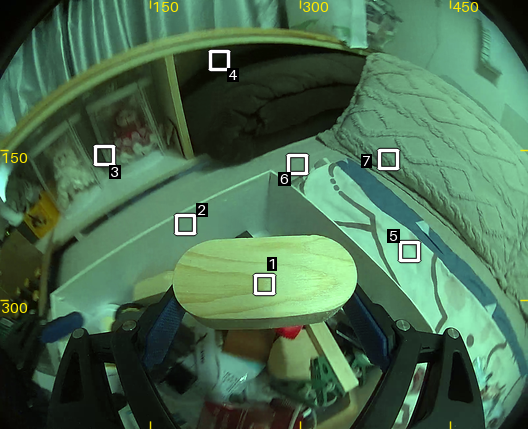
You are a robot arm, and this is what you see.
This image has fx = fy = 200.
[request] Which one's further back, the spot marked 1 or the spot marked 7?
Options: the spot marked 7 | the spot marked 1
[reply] the spot marked 7
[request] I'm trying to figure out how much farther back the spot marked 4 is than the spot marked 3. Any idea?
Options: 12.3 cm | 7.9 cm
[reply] 7.9 cm
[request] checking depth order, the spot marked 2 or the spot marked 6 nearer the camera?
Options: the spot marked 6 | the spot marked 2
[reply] the spot marked 2
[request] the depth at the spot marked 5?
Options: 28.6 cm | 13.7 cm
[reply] 28.6 cm
